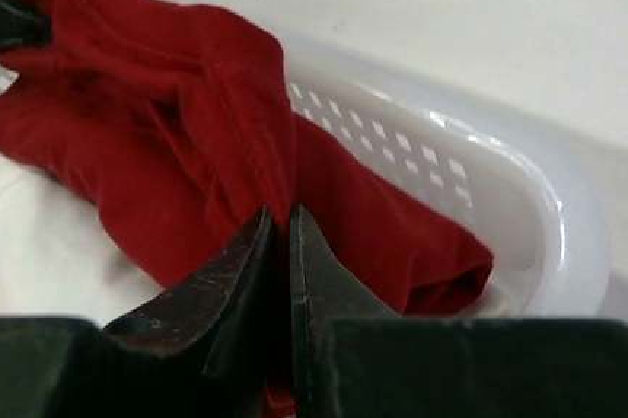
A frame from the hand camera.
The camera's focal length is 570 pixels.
What's the sideways correction so the jaws line up with the red cloth near column 152, row 107?
A. right: 1.9 in B. left: 1.9 in
B
how far is the red cloth near column 152, row 107 in front of gripper along the direction its pointing
A. 2.4 in B. 1.6 in C. 3.6 in D. 1.1 in
A
